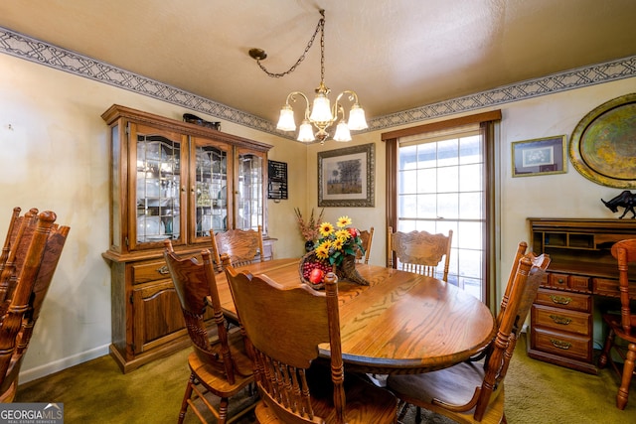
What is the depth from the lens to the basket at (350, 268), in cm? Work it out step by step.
Edge pixels: (347, 254), (365, 285)
True size across the view ≈ 21.8 cm
Apparent size = √((365 - 347)² + (285 - 254)²) = 36 px
Focal length ≈ 260 px
Depth = focal length · true size / apparent size = 260 · 21.8 / 36 = 157.4 cm
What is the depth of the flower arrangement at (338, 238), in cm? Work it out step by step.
Edge pixels: (312, 251), (358, 230)
True size across the view ≈ 29.6 cm
Apparent size = √((358 - 312)² + (251 - 230)²) = 51 px
Depth = focal length · true size / apparent size = 260 · 29.6 / 51 = 150.9 cm
